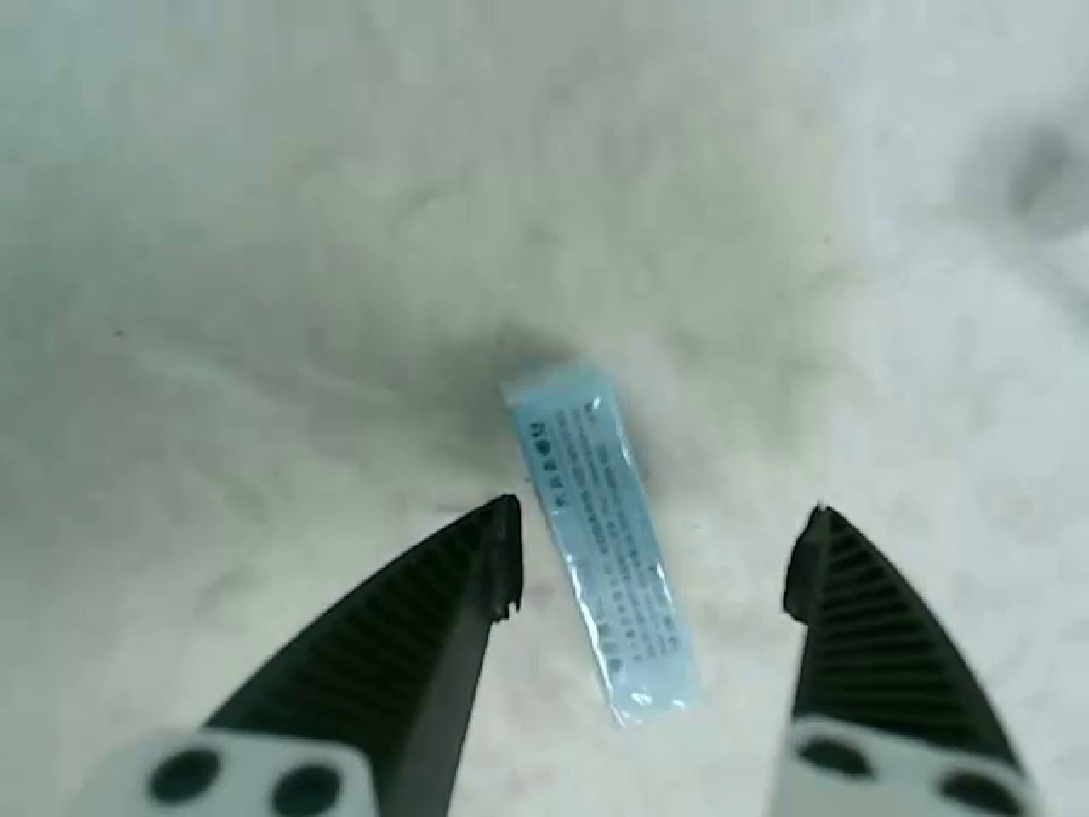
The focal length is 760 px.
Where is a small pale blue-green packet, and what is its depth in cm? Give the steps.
Location: (599, 545)
Endpoints: (552, 368), (656, 715)
Size in pixels = sqrt((656 - 552)**2 + (715 - 368)**2) = 362 px
True size ~ 7.1 cm
Depth = focal length * true size / size in pixels = 760 * 7.1 / 362 = 14.9 cm
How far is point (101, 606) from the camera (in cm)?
14.1
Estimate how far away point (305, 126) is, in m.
0.123
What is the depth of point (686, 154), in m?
0.132
